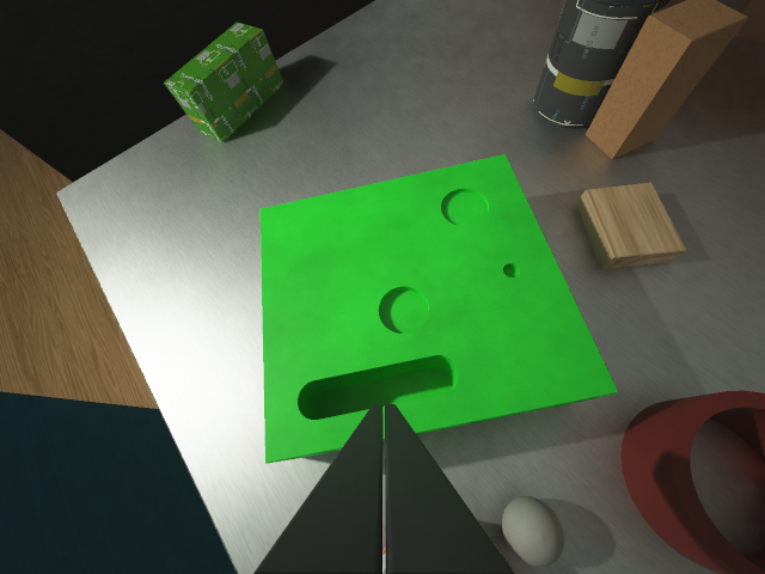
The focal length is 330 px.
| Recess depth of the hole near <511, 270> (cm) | 0.6 cm |
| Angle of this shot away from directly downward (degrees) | 26° |
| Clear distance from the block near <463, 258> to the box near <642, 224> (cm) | 6.2 cm |
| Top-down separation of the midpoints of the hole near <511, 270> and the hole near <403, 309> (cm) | 7.4 cm |
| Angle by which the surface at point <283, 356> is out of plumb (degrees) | 90° |
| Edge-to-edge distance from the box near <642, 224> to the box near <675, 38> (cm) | 4.6 cm |
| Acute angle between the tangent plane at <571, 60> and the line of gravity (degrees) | 0° |
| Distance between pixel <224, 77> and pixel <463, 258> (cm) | 32.9 cm |
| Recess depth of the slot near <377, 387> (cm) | 4.1 cm |
